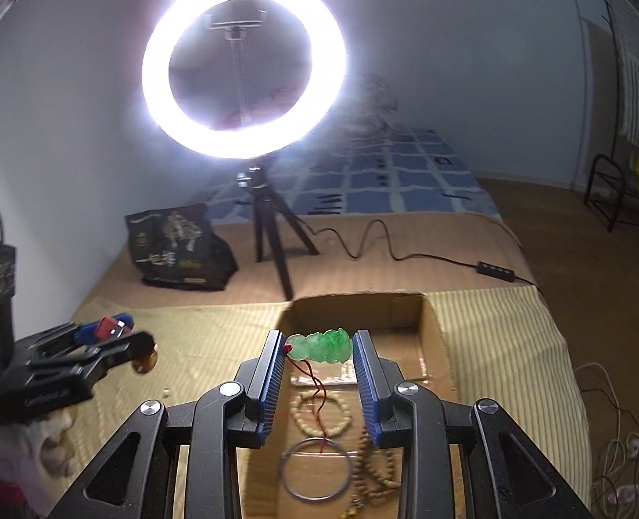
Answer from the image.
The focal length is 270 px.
Q: Work out how far the point at (167, 245) is from the camera's viewpoint. Report lengths in meters.
A: 0.455
Q: Could you estimate how far the point at (281, 470) is from the camera (meters)?
A: 0.204
Q: Estimate the camera's range to the point at (165, 316). Report lengths in meters.
A: 0.411
Q: Looking at this photo, what's the depth of the point at (324, 208) (meters)?
A: 0.661
Q: In terms of distance from the camera, does the point at (340, 400) exceed the point at (118, 323)?
A: Yes
Q: Depth estimate for the point at (91, 281), please. Report lengths in meters.
A: 0.526
